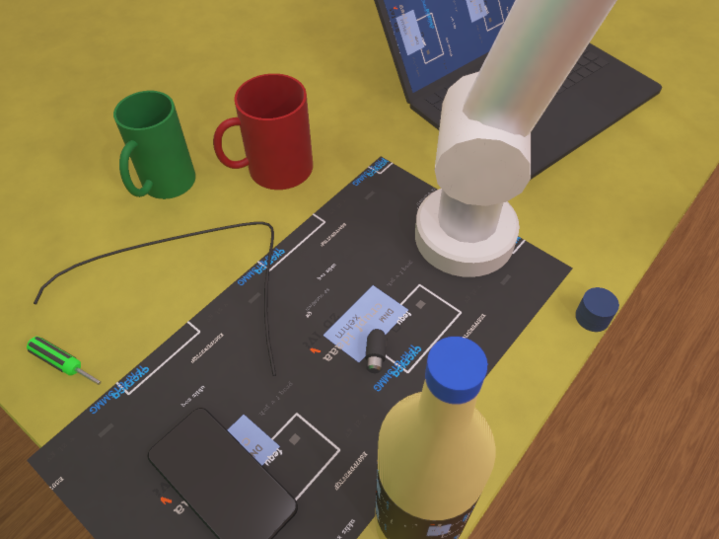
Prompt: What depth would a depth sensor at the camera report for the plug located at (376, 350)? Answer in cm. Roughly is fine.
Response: It's about 64 centimeters away.

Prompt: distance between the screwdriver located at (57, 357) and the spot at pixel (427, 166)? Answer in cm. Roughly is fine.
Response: About 49 centimeters apart.

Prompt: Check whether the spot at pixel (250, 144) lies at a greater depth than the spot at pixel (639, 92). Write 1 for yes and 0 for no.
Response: 0

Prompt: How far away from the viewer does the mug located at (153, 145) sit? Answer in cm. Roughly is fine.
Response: It's about 72 centimeters away.

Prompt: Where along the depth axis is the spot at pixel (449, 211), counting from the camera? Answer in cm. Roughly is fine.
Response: I'd say 68 centimeters.

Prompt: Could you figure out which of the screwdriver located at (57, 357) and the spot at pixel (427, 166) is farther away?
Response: Probably the spot at pixel (427, 166).

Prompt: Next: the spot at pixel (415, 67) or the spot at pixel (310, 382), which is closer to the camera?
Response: It looks like the spot at pixel (310, 382) is nearer.

